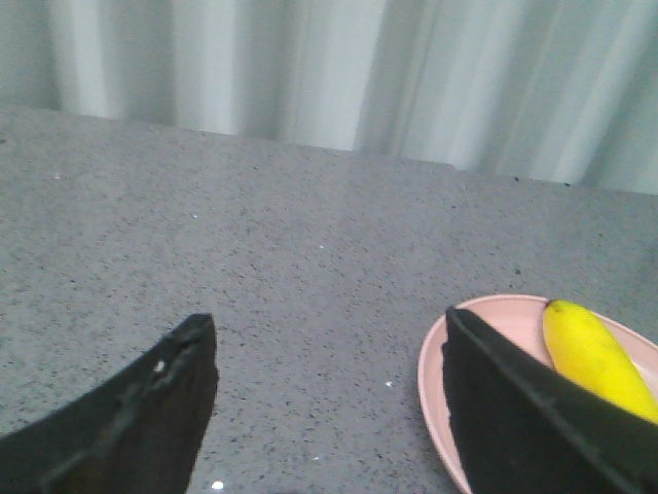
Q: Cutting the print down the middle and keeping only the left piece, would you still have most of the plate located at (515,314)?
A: no
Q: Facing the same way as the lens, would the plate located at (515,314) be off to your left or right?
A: right
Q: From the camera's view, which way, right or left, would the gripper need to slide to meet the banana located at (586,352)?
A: right
